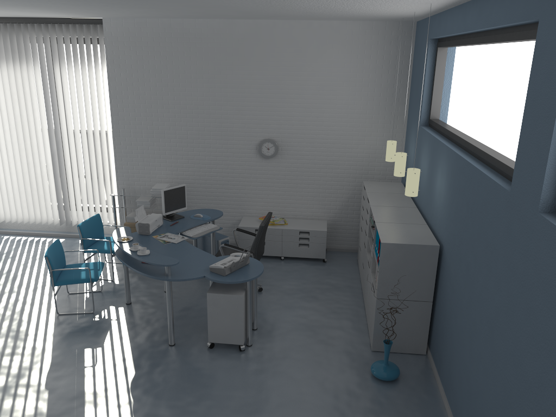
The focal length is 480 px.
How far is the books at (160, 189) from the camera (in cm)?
687.8
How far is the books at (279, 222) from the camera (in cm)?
686.7
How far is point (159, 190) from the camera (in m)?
6.882
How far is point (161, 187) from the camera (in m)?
6.877
